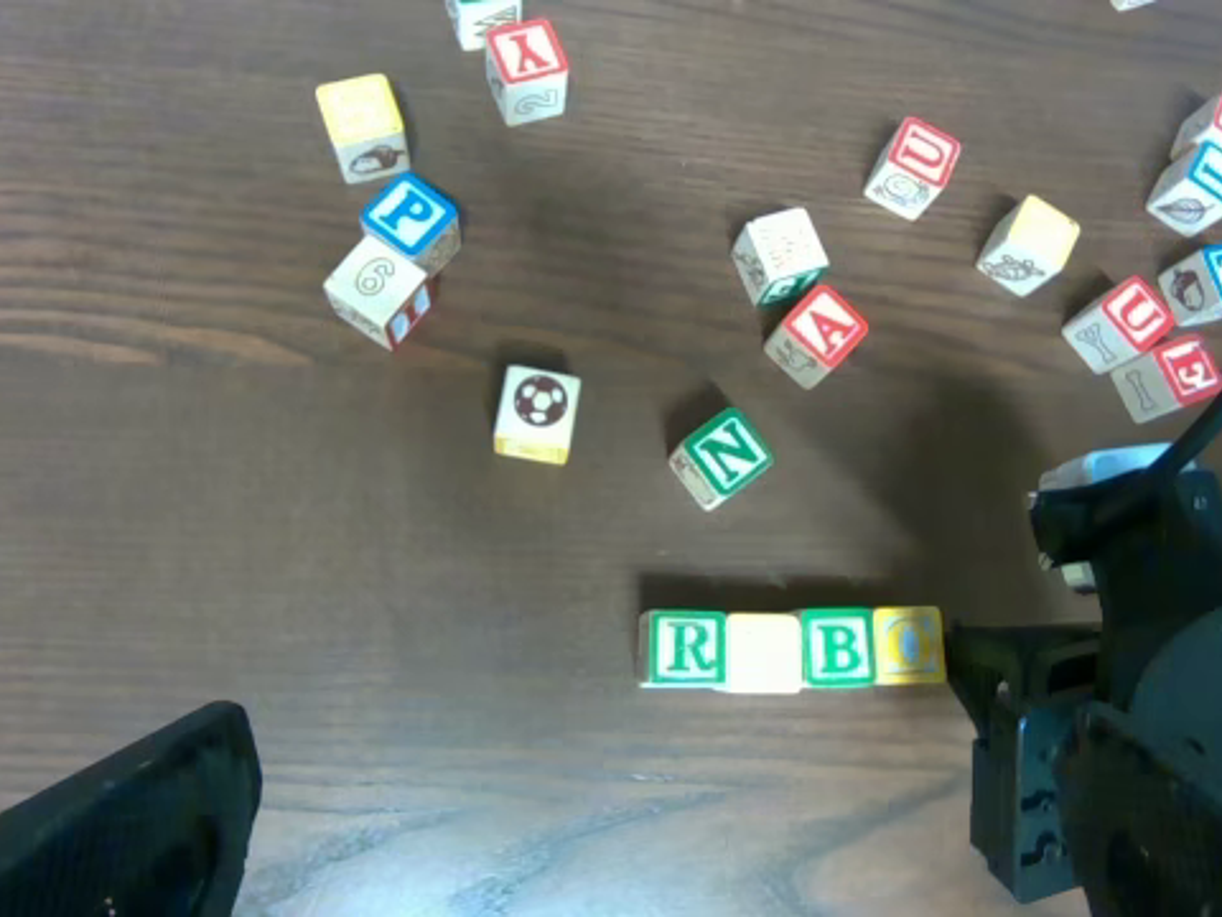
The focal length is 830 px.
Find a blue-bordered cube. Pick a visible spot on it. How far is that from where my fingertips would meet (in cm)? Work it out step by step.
Where the fingertips would meet: at (641, 752), depth: about 9.5 cm
Blue-bordered cube: at (408, 217), depth: about 33.8 cm
Ahead = object depth - fingertip depth = 33.8 - 9.5 = 24.3 cm
Right of the fingertips: about -9.8 cm
Down from the fingertips: about -13.3 cm
Total distance = sqrt(ahead^2 + right^2 + down^2) = sqrt(24.3^2 + (-9.8)^2 + (-13.3)^2) = 29.4 cm
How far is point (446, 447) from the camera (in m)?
0.350
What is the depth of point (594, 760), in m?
0.329
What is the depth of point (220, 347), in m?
0.344
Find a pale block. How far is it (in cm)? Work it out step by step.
Position in the image: (528, 67)
Edges: (487, 81), (567, 62)
Span in pixels = sqrt((567 - 487)^2 + (81 - 62)^2) = 82 px
True span: about 3.6 cm
Depth = focal length * true span / span in pixels = 830 * 3.6 / 82 = 36.4 cm
